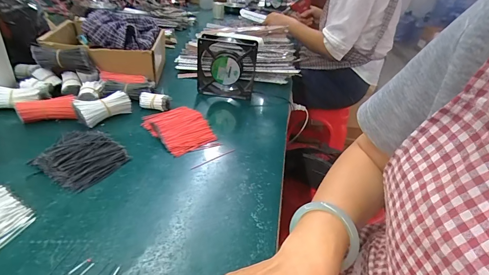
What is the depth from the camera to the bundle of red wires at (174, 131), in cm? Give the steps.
Opposite edges: (143, 118), (217, 139)
Physical size across the view: about 13.2 cm
Size in pixels = sqrt((217 - 143)^2 + (139 - 118)^2) = 77 px
Focal length: about 290 px
Depth = focal length * physical size / size in pixels = 290 * 13.2 / 77 = 49.7 cm
